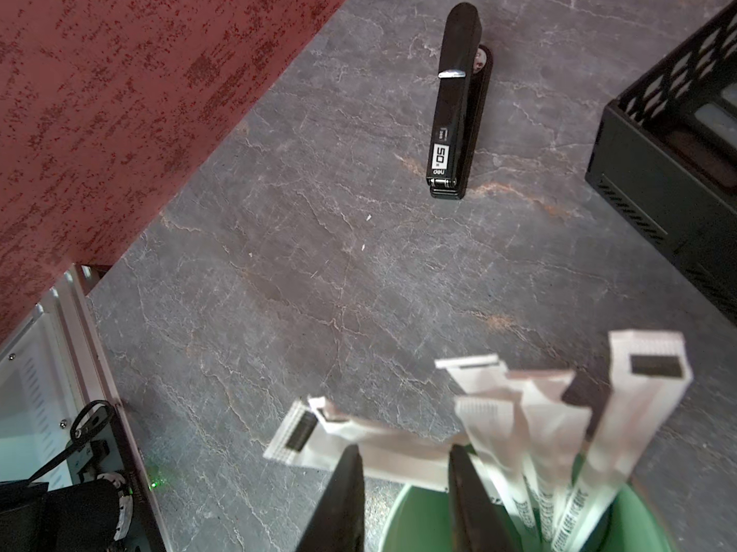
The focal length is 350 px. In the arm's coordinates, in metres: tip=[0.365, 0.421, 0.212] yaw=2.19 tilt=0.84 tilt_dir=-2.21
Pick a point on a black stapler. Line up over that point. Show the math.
Black stapler: pixel (464, 57)
Spot straight below the gripper: (429, 458)
Gap right in the picture ≈ 0.004 m
Gap up in the picture ≈ 0.268 m
Picture right, in the arm's axes = (cos(yaw), sin(yaw)) = (cos(2.19), sin(2.19)) = (-0.580, 0.814)
Picture up, in the arm's axes = (-sin(yaw), cos(yaw)) = (-0.814, -0.580)
Move = gap right · picture right + gap up · picture up = 0.004 · (-0.580, 0.814) + 0.268 · (-0.814, -0.580) = (-0.220, -0.152) m
Goal = tip + move = (0.365, 0.421) + (-0.220, -0.152) = (0.145, 0.269) m
Length of the move = √((-0.220)² + (-0.152)²) = 0.267 m
Already lined up (within 0.02 m)? 0.267 ≥ 0.02, so no
